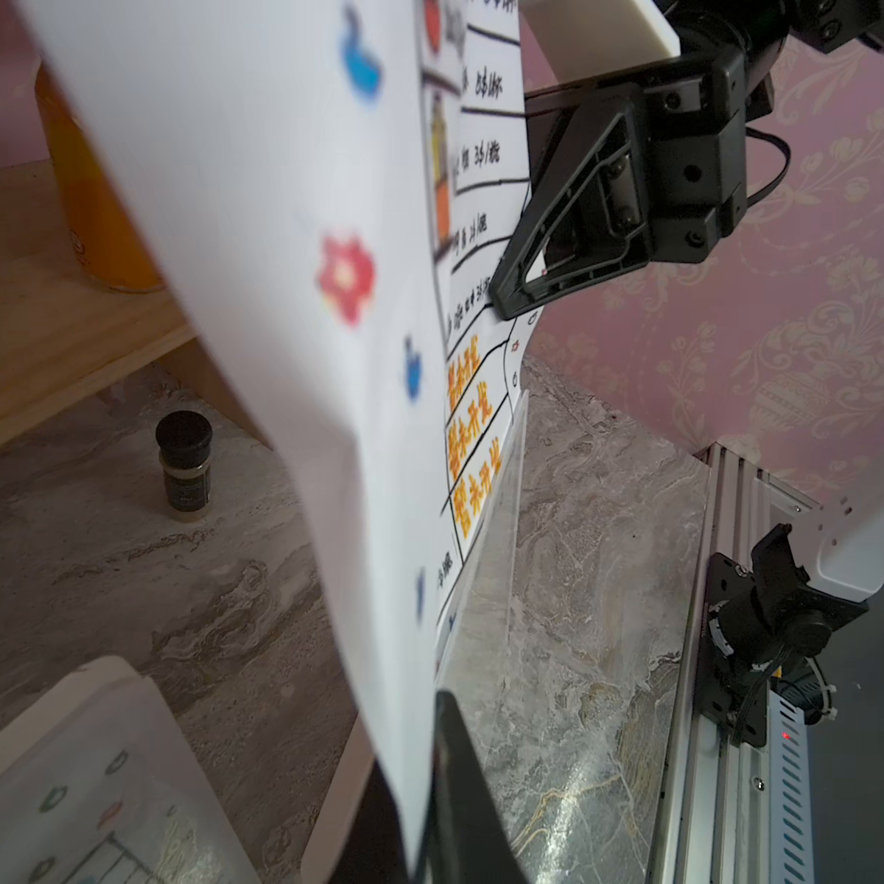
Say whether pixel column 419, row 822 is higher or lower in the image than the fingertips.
Lower.
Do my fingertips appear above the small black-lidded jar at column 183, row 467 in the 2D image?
No.
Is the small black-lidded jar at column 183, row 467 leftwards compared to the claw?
Yes.
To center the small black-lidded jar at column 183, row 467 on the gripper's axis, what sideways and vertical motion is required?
19.9 centimetres left / 11.8 centimetres down.
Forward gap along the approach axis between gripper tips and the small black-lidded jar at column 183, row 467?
28.9 centimetres.
